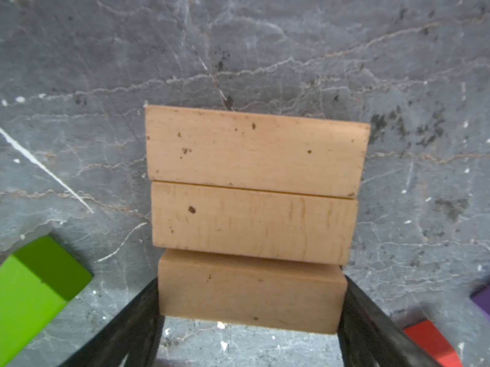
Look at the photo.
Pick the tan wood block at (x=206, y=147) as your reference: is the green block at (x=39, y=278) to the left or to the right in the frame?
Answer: left
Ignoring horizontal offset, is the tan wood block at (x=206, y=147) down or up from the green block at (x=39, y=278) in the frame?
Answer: up
